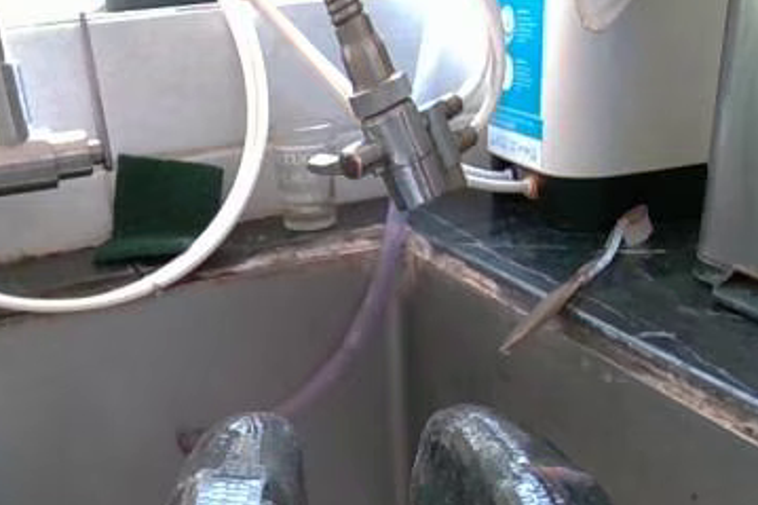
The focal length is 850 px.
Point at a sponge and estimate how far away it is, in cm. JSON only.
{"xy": [169, 201], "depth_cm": 49.3}
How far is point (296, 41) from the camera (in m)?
0.422
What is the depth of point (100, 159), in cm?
44.8
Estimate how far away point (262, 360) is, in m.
0.507
